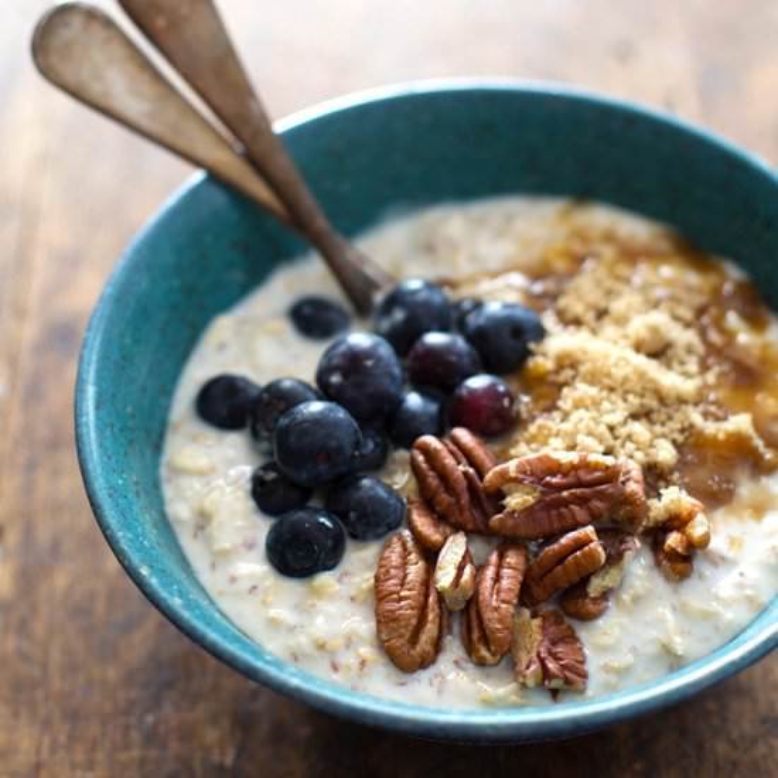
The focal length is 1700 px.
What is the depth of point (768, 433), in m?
0.33
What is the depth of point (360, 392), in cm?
32.3
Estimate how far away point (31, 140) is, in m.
0.43
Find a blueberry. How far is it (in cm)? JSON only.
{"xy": [361, 375], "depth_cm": 32.3}
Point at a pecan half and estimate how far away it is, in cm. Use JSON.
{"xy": [565, 492], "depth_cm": 30.8}
